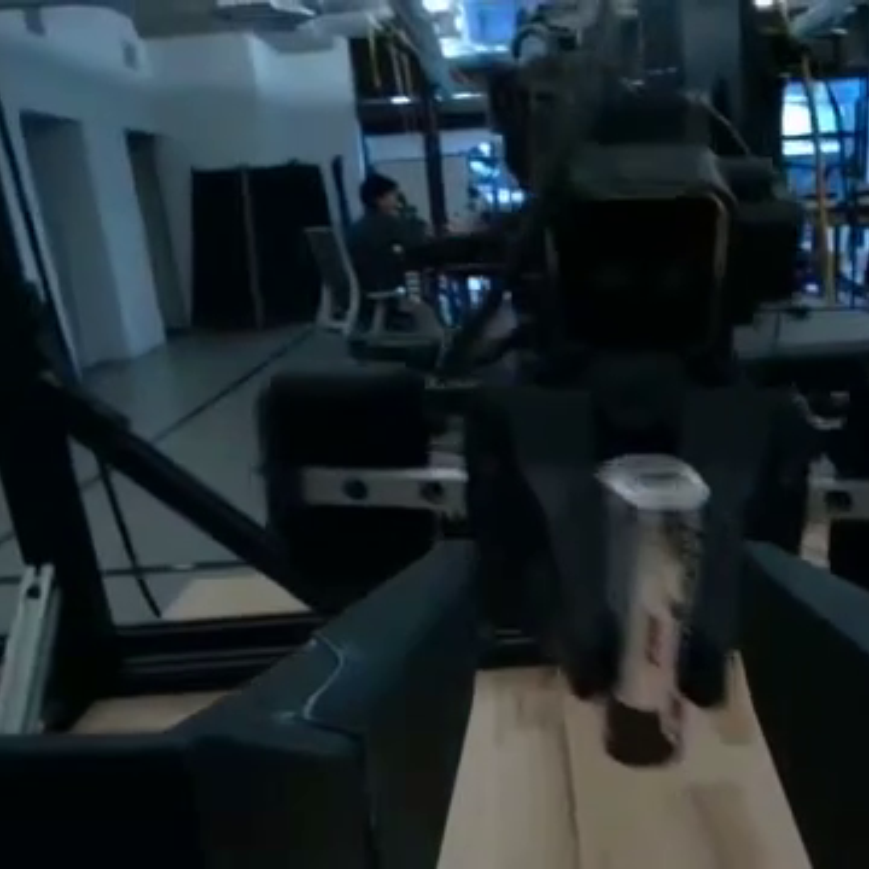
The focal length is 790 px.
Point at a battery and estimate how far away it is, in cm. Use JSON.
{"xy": [657, 493], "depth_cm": 11.2}
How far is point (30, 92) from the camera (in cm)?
497.2
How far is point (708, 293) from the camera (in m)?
0.206
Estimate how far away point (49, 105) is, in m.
5.025
